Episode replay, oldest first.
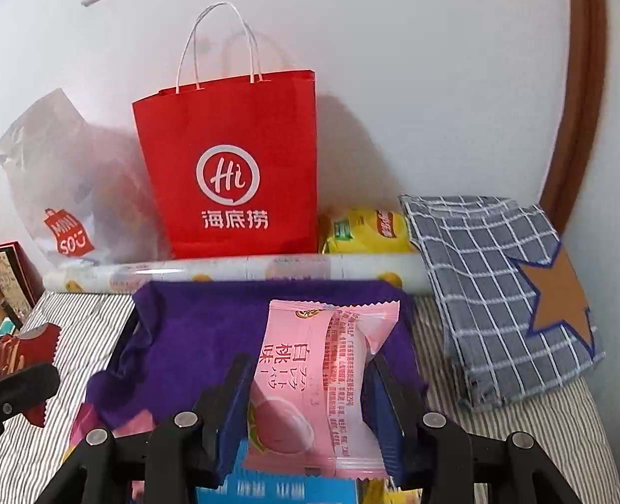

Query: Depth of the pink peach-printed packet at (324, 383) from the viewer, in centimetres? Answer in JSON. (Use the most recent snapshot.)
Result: {"value_cm": 9.1}
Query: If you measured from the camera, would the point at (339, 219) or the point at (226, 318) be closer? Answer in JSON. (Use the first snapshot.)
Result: {"value": "point at (226, 318)"}
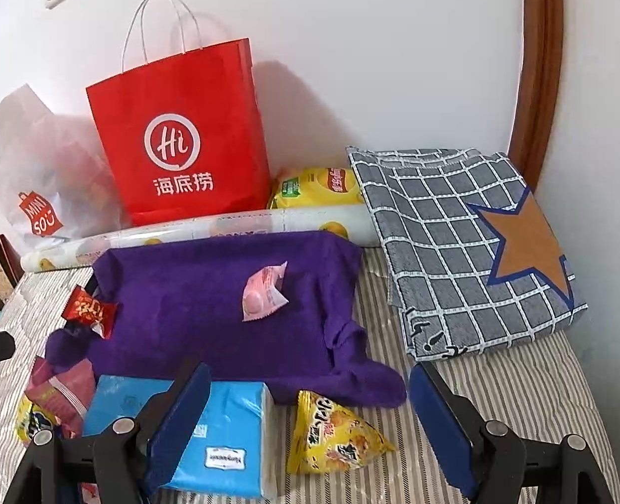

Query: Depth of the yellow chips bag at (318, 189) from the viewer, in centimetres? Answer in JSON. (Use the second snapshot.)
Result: {"value_cm": 45.7}
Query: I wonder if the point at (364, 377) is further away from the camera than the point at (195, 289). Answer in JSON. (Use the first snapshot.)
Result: {"value": false}
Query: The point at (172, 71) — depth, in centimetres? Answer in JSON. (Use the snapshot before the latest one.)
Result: {"value_cm": 37.7}
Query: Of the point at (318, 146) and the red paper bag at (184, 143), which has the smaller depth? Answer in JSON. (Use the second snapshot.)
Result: {"value": "red paper bag at (184, 143)"}
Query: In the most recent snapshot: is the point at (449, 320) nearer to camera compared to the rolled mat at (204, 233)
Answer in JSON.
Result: {"value": true}
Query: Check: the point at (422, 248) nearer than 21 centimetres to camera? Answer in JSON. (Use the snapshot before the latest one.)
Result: {"value": false}
